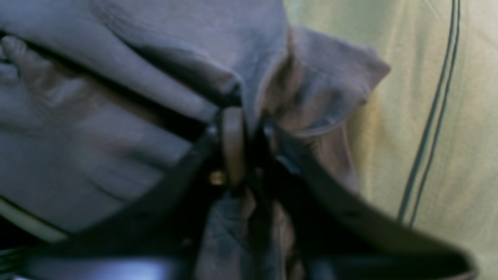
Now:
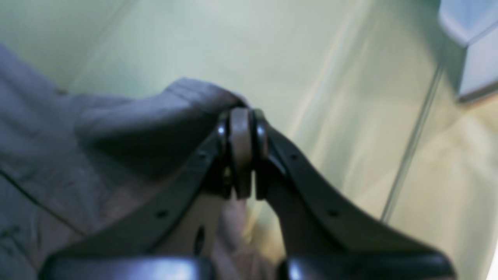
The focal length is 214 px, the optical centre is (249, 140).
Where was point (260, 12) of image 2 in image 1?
out of view
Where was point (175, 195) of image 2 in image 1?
on the gripper
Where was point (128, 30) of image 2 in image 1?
out of view
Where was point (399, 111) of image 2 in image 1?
out of view
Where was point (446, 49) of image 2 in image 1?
out of view
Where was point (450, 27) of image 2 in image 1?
out of view
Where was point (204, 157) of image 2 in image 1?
on the gripper
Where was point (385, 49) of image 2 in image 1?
out of view
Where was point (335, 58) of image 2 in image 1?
out of view
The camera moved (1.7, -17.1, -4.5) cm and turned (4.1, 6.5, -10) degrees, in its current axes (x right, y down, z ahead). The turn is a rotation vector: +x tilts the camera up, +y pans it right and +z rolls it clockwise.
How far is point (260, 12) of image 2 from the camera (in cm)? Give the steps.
Same point in image 1: out of view, so can't triangulate
Depth ≈ 27.2 cm
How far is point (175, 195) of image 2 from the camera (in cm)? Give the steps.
Same point in image 1: it moves with the camera, so can't triangulate
Depth ≈ 6.5 cm
